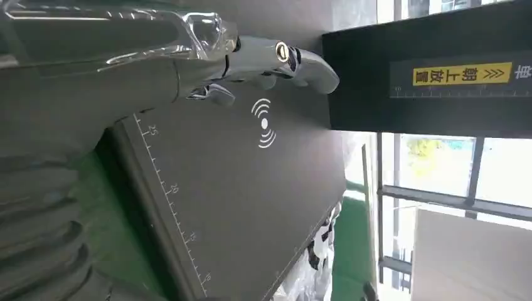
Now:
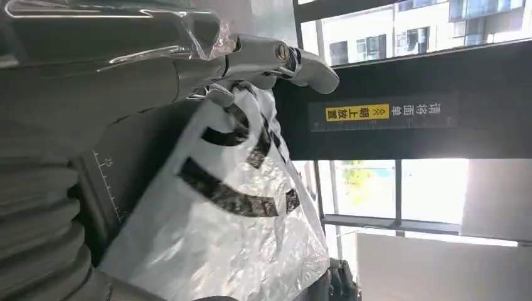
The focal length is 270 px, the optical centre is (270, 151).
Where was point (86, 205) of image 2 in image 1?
[127, 181]
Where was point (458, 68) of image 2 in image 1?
out of view
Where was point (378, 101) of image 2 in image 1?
[493, 60]
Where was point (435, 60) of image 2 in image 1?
out of view
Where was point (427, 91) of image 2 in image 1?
out of view
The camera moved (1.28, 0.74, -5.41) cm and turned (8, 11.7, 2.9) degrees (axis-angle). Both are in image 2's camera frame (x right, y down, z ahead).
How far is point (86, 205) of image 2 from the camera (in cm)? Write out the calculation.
Same point in image 1: (127, 181)
Lens distortion: small
Corrected for the turn = (127, 181) rotated by (-8, -11.7, -2.9) degrees = (44, 238)
Parallax in x = 44 - 86 = -42 px
Pixels from centre = 44 - 270 = -226 px
Depth = (focal length · move right - pixels from centre · move ahead) / parallax = (270 · 1.28 - (-226) · (-5.41)) / (-42) = (345.6 - 1222.66) / (-42) = -877.06 / (-42) = 20.9 cm
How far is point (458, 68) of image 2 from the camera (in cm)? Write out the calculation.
Same point in image 1: out of view, so can't triangulate
Estimated depth ≈ 33.4 cm
